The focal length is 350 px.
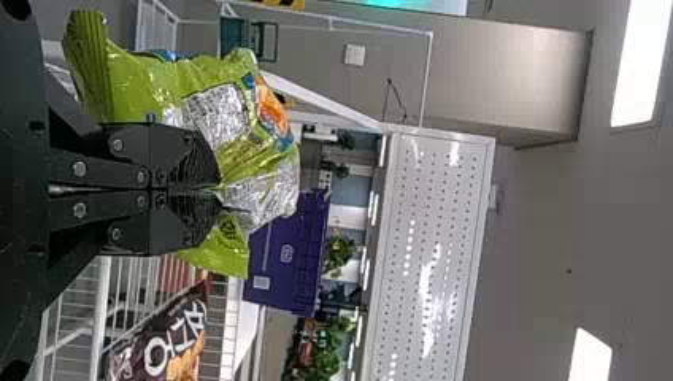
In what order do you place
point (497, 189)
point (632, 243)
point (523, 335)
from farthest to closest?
1. point (497, 189)
2. point (523, 335)
3. point (632, 243)

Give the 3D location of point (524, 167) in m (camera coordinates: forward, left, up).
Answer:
(2.869, -1.576, 0.182)

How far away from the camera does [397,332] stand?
644 mm

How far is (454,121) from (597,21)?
44.13 inches

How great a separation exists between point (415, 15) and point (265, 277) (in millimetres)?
1928

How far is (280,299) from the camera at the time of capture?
1511mm

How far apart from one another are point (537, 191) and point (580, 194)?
488 mm

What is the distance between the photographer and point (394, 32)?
2.256 m

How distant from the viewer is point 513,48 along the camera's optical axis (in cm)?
226.0

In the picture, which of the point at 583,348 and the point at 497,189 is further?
the point at 497,189

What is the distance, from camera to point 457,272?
25.29 inches

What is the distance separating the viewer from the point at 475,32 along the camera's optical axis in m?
2.266

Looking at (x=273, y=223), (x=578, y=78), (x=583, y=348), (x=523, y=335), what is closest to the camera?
(x=273, y=223)

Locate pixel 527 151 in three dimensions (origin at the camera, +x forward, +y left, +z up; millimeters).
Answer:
(2864, -1601, 315)

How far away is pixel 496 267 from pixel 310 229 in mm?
2358

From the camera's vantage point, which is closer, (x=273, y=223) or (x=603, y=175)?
(x=273, y=223)

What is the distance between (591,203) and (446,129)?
0.991 m

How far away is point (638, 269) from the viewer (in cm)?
168.4

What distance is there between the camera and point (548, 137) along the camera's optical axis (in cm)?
237.5

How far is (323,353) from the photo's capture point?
846.7cm

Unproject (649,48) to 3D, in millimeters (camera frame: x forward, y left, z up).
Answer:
(1807, -1660, 746)

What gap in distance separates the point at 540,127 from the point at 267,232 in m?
1.906

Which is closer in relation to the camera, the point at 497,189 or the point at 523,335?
the point at 523,335
